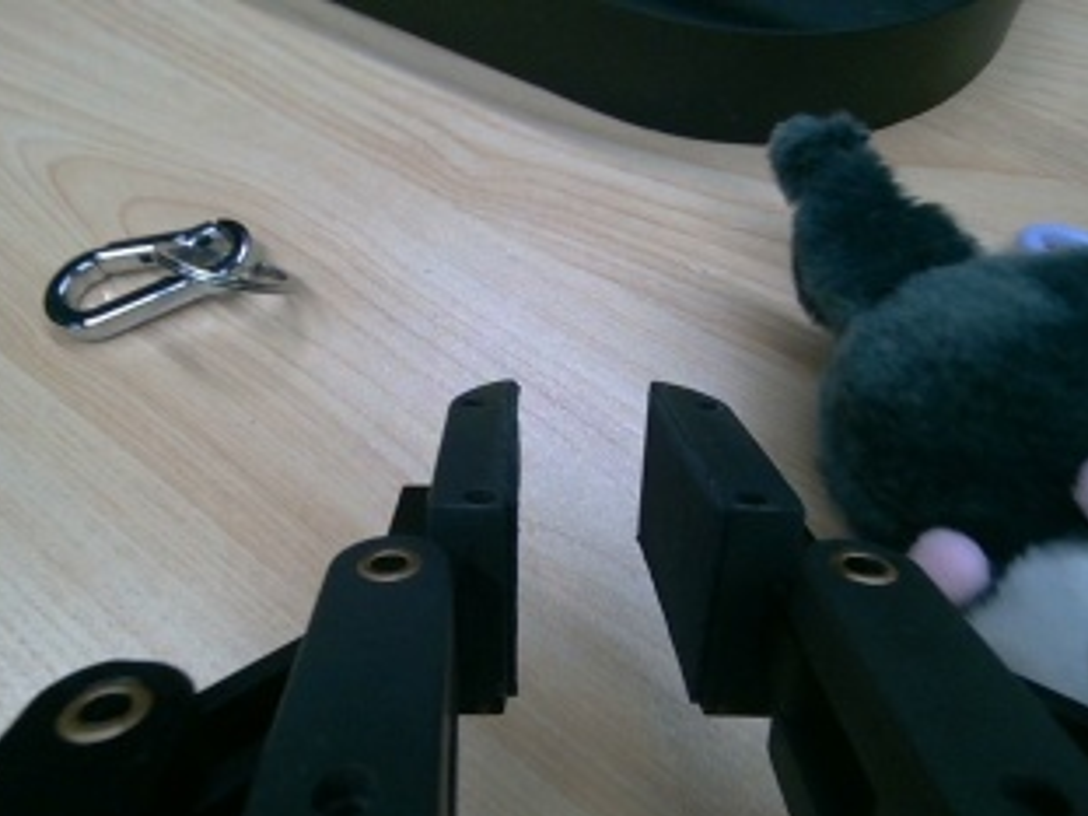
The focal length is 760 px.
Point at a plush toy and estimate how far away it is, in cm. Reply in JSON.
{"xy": [1044, 386], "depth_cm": 9.6}
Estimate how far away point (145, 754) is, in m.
0.053
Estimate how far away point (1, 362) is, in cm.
16.7
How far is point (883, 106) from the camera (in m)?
0.183
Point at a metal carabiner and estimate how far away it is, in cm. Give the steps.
Pixel: (208, 253)
Edge pixels: (45, 308), (257, 247)
Span in pixels = √((257 − 45)² + (308 − 247)²) = 221 px
Real span ≈ 4.8 cm
Distance = focal length × real span / span in pixels = 760 × 4.8 / 221 = 16.5 cm
